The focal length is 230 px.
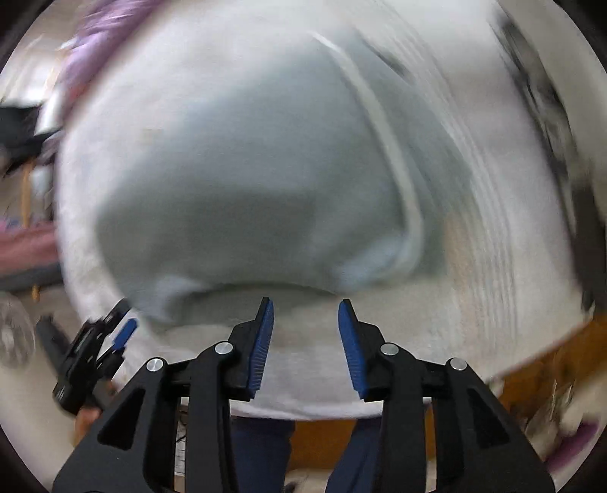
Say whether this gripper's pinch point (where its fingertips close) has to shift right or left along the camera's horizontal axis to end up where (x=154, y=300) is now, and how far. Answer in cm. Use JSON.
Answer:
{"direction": "left", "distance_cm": 18.0}

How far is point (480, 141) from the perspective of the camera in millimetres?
186

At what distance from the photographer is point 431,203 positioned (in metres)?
0.213

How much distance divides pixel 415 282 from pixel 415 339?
0.067m

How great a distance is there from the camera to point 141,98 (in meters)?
0.323

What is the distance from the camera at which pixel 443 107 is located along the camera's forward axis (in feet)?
0.644

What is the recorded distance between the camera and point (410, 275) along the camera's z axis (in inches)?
8.90

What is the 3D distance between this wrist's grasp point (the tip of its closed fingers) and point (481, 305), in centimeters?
22.4

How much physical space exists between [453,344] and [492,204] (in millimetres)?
169

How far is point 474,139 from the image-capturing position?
0.620ft

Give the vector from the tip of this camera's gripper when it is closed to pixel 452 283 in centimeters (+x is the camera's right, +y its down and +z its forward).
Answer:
(16.4, 0.4, 8.8)

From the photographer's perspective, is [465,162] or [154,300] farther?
[154,300]

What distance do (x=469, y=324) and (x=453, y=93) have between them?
0.907 ft

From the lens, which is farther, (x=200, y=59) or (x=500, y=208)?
(x=200, y=59)

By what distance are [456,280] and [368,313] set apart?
0.108 m

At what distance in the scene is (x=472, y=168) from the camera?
0.195m

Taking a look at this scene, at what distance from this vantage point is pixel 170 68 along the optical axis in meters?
0.303

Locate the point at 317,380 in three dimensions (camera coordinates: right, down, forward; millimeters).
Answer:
(19, 172, 266)

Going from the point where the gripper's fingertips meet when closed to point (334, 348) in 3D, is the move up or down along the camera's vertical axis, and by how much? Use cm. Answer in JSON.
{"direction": "down", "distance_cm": 8.5}

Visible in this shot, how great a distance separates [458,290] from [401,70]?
0.271 m

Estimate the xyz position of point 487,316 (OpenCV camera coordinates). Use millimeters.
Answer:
(220, 83, 205)

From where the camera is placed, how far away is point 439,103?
0.197m

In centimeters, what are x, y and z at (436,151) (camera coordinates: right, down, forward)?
(14.5, -10.3, 20.7)

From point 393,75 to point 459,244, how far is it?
207mm

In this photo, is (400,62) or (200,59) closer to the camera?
(400,62)
